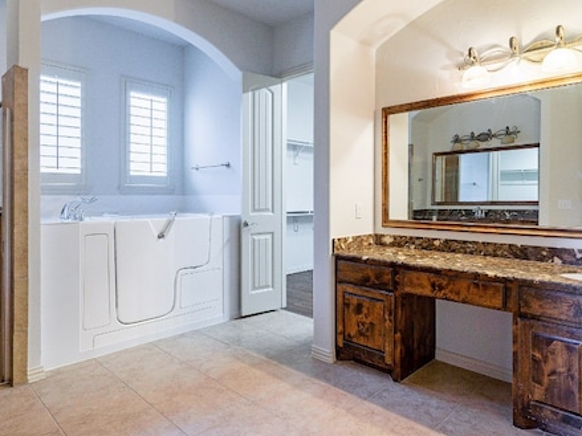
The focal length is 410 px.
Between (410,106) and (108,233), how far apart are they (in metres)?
2.41

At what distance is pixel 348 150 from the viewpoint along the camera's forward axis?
2978 millimetres

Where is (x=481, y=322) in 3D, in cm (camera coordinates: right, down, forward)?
(127, 69, 270)

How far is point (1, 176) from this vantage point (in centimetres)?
278

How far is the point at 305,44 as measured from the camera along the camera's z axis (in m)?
3.88

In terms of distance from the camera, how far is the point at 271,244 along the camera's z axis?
13.6ft

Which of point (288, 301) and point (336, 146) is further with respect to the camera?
point (288, 301)

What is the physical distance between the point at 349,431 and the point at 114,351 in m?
1.95

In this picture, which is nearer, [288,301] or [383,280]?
[383,280]

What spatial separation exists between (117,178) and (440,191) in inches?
126

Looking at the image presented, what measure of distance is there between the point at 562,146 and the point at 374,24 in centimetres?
148

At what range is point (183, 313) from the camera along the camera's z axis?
11.8 feet

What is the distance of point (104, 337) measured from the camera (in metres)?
3.12

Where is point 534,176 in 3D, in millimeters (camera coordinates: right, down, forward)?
(1487, -251, 2446)

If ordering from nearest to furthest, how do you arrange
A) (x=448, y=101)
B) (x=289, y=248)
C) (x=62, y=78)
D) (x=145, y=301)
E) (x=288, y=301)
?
1. (x=448, y=101)
2. (x=145, y=301)
3. (x=62, y=78)
4. (x=288, y=301)
5. (x=289, y=248)

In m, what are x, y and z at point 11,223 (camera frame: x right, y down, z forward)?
(-1.73, 0.03, 2.60)

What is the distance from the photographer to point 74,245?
2929 millimetres

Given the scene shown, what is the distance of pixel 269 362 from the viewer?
295cm

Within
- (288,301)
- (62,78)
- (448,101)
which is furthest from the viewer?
(288,301)

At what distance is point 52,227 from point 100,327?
824mm

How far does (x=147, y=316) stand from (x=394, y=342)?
1.97 m

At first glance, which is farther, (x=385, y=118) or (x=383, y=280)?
(x=385, y=118)

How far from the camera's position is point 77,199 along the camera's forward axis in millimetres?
3943
